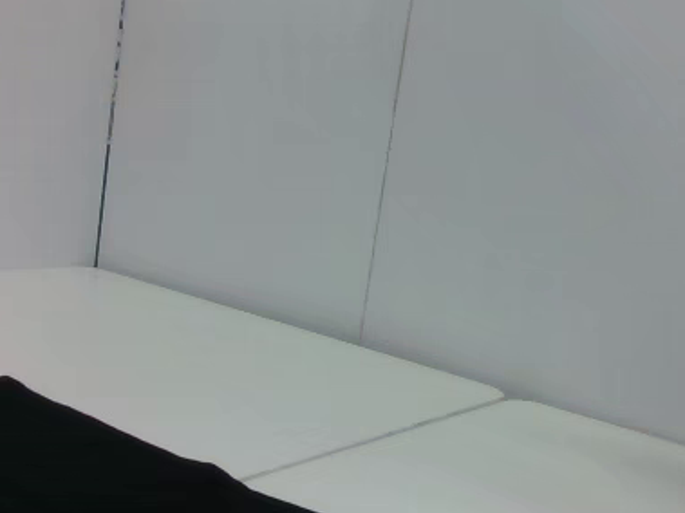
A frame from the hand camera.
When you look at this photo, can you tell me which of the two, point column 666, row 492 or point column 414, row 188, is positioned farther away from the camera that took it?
Point column 414, row 188 lies farther out.
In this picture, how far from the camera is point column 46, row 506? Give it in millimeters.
I'd say 602 mm.
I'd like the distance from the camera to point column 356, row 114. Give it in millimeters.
Around 1118 mm.
